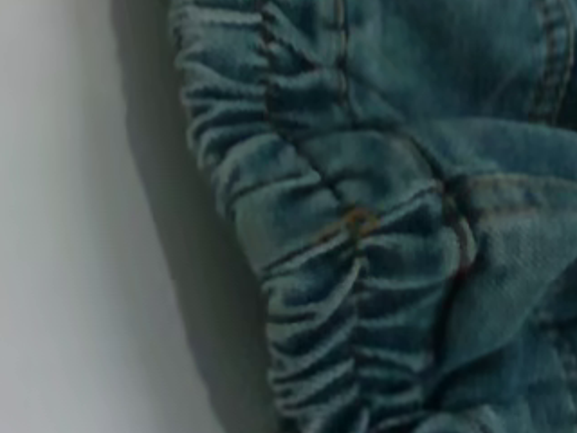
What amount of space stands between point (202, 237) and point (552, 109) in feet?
0.35

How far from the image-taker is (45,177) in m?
0.20

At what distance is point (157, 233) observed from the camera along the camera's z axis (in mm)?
215

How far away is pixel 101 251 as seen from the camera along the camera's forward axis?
0.20 m

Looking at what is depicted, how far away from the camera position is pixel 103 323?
20.2 centimetres

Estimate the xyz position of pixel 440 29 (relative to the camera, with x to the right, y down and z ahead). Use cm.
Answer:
(3.6, -4.4, 26.1)

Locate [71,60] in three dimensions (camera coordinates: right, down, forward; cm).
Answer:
(-4.2, -3.0, 21.1)

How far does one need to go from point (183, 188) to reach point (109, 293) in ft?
0.10

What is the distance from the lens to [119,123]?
0.21 meters

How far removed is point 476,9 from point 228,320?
10.1 centimetres

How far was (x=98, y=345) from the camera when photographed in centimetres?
20.0

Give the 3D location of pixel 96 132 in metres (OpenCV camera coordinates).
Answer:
(-0.037, -0.016, 0.211)

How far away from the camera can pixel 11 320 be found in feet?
0.62

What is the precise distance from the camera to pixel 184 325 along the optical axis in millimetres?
214

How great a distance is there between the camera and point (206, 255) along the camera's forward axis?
0.22 metres

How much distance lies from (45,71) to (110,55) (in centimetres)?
1.6
